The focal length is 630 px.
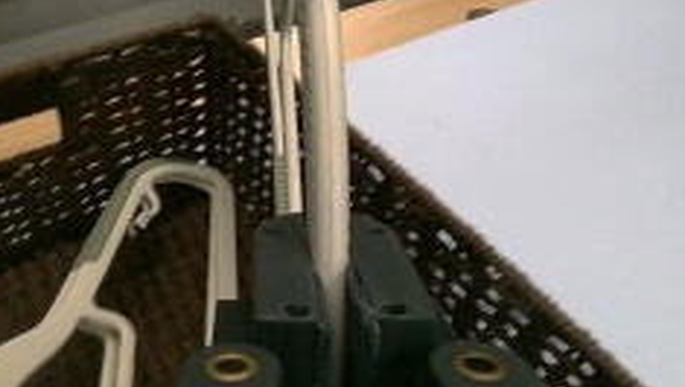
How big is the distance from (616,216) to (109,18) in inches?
59.51

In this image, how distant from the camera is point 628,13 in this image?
0.674 metres

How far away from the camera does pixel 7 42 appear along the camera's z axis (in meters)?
1.504

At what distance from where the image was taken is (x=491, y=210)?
17.24 inches

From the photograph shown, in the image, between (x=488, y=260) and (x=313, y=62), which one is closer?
(x=313, y=62)

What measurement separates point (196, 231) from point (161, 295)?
2.01 inches

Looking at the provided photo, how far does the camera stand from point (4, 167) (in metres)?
0.301

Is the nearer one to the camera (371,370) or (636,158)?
(371,370)

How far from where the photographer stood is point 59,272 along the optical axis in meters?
0.336

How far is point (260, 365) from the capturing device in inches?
2.83

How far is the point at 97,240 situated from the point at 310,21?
0.229 meters

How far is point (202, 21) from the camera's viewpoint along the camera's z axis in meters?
0.331

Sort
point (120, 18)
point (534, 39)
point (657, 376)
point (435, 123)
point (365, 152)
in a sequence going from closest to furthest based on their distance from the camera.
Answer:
1. point (365, 152)
2. point (657, 376)
3. point (435, 123)
4. point (534, 39)
5. point (120, 18)

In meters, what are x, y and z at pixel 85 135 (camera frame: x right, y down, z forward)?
(-0.137, -0.031, 0.324)

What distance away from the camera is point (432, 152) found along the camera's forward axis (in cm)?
47.4

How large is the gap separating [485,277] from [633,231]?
250 mm

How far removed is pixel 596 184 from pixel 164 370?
0.329 metres

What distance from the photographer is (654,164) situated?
50.2 centimetres

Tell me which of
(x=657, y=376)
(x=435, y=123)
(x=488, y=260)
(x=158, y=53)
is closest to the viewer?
(x=488, y=260)

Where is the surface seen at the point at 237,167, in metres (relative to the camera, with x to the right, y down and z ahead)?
(-0.063, -0.015, 0.371)

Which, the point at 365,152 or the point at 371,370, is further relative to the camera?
the point at 365,152

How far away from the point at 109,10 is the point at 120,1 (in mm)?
56

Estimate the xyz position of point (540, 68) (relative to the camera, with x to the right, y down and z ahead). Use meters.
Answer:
(0.166, -0.107, 0.578)
